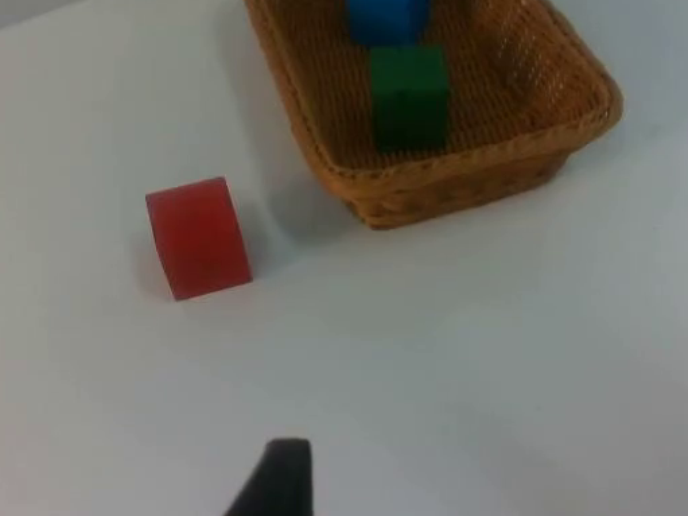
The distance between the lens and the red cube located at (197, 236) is 19 inches.
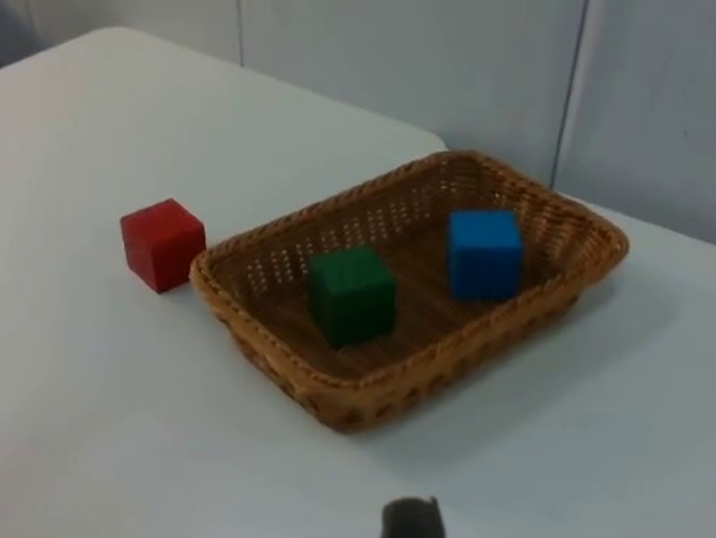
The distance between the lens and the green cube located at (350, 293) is 24 inches.
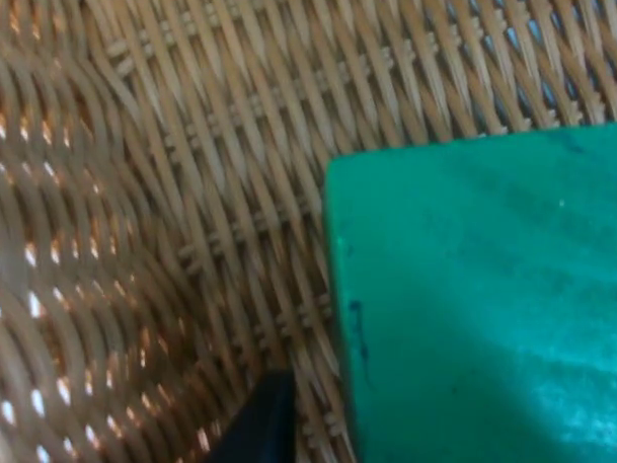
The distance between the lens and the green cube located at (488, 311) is 3 inches.
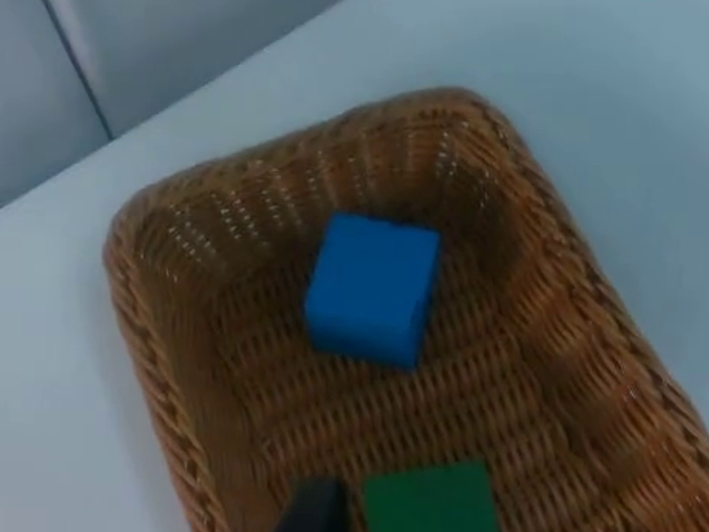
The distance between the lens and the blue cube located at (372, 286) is 16 inches.
